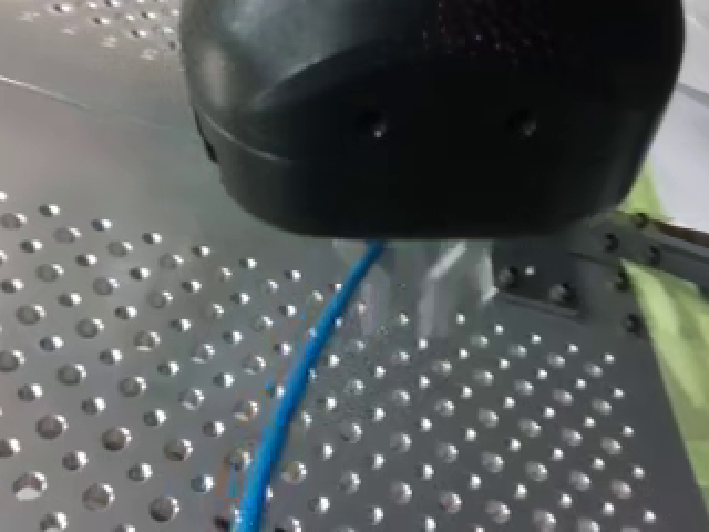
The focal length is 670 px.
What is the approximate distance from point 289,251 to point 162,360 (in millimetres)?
80

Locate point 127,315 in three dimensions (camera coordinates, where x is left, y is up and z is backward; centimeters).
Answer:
(8.5, -1.9, -25.3)

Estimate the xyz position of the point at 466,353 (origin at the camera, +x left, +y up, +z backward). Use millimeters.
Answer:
(-50, -39, -297)

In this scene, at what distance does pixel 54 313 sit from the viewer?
24.0cm

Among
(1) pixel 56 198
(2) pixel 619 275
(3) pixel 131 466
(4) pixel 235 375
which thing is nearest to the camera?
(3) pixel 131 466

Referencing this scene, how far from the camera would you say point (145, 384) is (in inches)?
9.23

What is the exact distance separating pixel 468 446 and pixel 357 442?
47 mm

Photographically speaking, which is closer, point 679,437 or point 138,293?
point 138,293

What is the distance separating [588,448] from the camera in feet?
0.936

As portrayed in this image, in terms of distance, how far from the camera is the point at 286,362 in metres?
0.260

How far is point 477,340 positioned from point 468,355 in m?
0.013

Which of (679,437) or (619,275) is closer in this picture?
(679,437)

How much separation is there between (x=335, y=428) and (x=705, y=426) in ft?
0.616

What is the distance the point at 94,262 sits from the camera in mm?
261

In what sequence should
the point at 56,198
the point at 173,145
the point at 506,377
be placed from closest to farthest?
the point at 56,198 < the point at 506,377 < the point at 173,145

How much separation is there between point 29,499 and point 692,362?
304 mm

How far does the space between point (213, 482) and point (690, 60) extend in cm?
63.4

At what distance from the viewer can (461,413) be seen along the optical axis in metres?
0.274

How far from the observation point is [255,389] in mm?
248

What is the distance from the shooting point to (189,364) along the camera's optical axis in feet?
0.805

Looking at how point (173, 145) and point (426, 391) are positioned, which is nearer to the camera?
point (426, 391)

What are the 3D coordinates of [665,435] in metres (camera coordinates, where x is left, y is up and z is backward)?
(-0.142, -0.077, -0.306)

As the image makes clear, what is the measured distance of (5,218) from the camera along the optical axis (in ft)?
0.855
